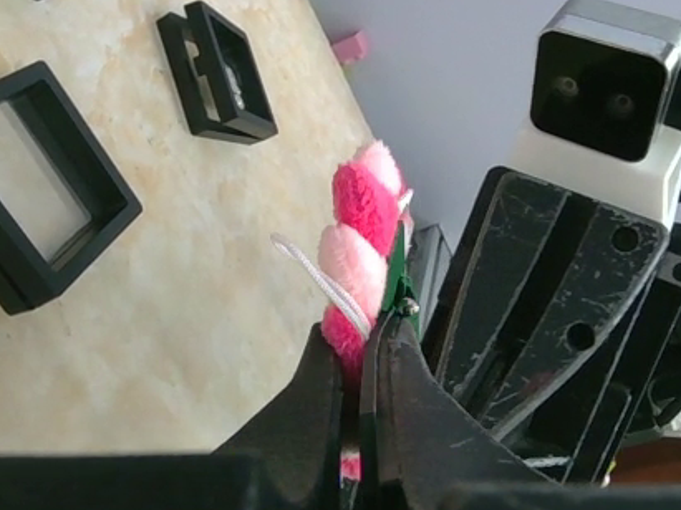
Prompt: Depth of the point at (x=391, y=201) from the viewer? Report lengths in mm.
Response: Depth: 141 mm.

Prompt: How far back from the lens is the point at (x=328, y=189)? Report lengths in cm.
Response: I'd say 55.5 cm.

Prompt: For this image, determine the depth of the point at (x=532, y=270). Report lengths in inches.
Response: It's roughly 8.4 in from the lens.

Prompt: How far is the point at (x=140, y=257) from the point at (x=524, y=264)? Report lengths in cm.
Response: 18.0 cm

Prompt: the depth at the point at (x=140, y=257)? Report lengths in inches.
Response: Looks like 12.6 in.

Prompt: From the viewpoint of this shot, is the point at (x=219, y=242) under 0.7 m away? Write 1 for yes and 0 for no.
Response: 1

